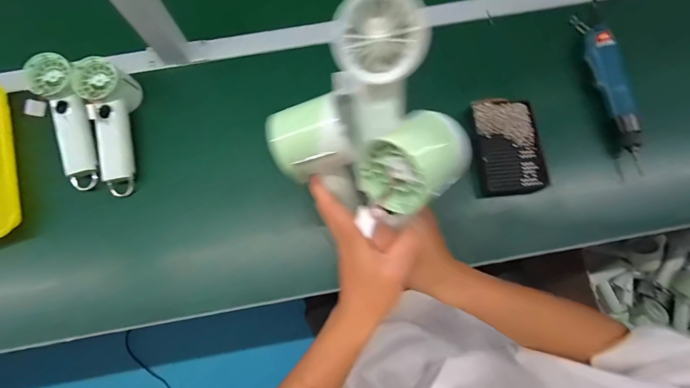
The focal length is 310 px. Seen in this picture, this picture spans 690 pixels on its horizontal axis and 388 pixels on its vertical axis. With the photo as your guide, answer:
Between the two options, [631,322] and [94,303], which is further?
[631,322]

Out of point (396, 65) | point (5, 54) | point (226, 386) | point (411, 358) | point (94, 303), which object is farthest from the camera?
point (226, 386)

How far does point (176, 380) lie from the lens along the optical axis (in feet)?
3.374

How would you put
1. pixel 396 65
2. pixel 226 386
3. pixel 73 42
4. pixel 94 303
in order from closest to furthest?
pixel 396 65, pixel 94 303, pixel 73 42, pixel 226 386

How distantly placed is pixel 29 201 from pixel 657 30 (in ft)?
3.421

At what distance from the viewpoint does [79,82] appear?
1.442 ft

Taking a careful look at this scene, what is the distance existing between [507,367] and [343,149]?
333mm

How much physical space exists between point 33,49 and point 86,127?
1.628 feet

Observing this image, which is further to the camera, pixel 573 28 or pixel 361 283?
pixel 573 28

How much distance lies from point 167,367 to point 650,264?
4.751 feet

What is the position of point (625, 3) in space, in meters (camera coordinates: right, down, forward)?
(0.480, -0.325, 0.539)

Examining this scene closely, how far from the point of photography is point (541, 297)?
0.362 m

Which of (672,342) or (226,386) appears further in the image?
(226,386)

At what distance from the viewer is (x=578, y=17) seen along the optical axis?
501 millimetres

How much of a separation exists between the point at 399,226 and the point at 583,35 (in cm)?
48.4

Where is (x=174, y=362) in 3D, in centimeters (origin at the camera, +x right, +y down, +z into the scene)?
(-57.8, 57.4, 103.3)

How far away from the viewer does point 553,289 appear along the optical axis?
747 millimetres

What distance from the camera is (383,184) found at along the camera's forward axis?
0.846 feet

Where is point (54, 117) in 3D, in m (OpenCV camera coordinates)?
(-0.417, -0.109, 0.441)

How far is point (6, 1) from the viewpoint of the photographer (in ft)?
2.260

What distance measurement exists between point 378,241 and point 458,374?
18.8 centimetres

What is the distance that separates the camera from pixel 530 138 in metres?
0.458

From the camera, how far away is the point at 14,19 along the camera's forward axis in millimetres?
695
